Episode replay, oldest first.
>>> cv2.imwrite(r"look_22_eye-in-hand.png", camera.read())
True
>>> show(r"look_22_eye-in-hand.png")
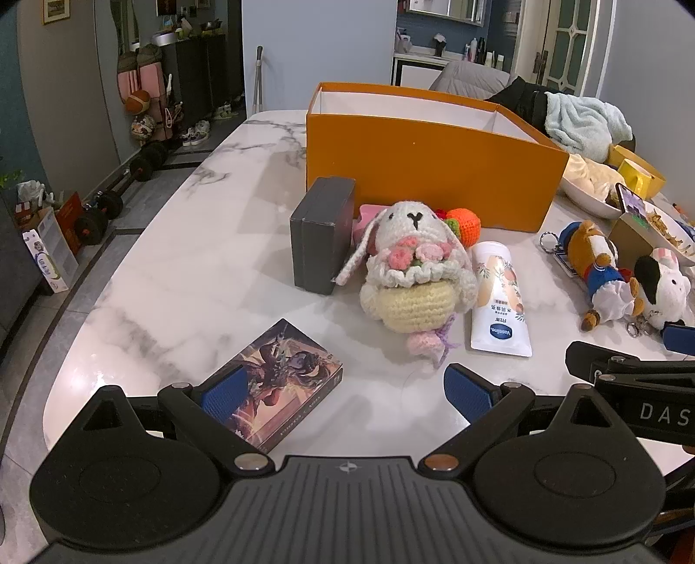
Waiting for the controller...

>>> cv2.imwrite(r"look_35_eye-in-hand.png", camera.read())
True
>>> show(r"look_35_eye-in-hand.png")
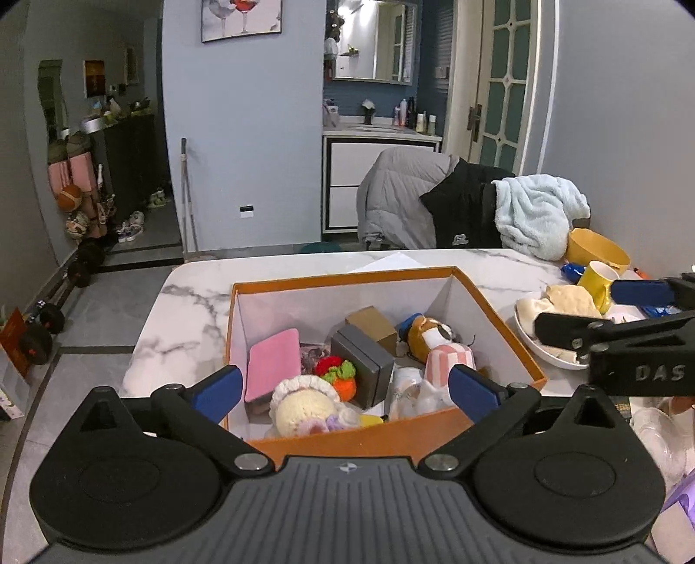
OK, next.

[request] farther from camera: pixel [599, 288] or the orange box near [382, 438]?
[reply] pixel [599, 288]
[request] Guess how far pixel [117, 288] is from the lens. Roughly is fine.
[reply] about 1751 millimetres
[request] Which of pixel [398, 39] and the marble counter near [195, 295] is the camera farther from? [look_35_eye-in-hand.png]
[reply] pixel [398, 39]
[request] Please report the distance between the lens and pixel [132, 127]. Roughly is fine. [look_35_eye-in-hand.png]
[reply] about 2341 millimetres
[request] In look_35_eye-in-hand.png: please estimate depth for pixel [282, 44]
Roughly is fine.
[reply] about 1354 millimetres
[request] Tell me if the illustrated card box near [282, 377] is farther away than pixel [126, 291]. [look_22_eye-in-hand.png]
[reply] no
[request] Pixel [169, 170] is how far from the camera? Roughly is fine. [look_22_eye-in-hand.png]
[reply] about 2084 millimetres
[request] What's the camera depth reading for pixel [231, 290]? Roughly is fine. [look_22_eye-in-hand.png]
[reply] about 273 millimetres
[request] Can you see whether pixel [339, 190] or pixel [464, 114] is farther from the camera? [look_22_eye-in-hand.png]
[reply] pixel [464, 114]
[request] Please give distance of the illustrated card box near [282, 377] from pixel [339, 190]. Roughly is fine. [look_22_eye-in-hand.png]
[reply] about 151 millimetres
